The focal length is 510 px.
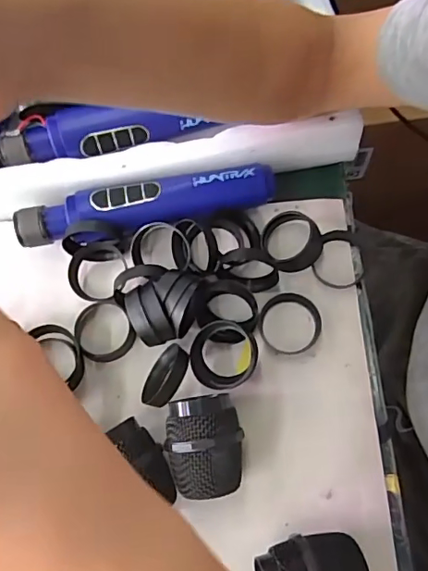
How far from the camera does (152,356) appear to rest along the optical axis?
0.36 metres

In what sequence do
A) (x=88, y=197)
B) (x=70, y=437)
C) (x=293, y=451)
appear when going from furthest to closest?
(x=88, y=197) → (x=293, y=451) → (x=70, y=437)

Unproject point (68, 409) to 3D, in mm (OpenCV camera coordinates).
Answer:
(-43, 37, 153)

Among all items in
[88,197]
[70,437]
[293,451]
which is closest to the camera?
[70,437]

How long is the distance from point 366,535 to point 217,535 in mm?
93

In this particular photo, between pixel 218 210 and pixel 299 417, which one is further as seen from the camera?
pixel 218 210

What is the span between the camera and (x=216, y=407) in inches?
12.30

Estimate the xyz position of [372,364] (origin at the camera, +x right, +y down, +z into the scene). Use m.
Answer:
(0.112, 0.056, 0.360)

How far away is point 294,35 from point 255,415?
0.806 feet

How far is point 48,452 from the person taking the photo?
5.50 inches

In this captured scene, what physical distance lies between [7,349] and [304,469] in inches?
9.41

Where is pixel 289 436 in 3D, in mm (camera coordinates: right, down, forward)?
(51, 102, 344)

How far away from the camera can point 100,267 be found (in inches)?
15.46

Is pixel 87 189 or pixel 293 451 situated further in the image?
pixel 87 189

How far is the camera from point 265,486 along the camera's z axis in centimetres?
33.2

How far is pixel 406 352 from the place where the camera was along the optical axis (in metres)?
0.52

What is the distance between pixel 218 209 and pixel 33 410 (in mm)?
259

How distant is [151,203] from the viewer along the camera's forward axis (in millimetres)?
373

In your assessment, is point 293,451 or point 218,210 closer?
point 293,451

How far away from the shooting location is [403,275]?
0.54 metres

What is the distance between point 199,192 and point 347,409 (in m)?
0.19

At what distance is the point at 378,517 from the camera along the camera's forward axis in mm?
320

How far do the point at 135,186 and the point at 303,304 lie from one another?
0.15 meters
